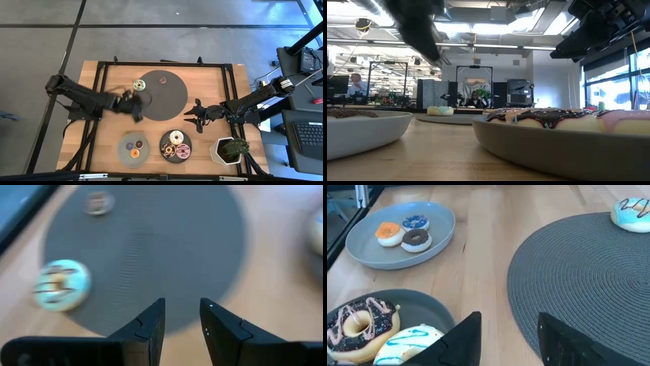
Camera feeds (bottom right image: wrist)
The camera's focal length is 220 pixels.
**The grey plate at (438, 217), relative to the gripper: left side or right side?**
Left.

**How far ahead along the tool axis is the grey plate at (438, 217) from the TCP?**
Around 36.3cm.

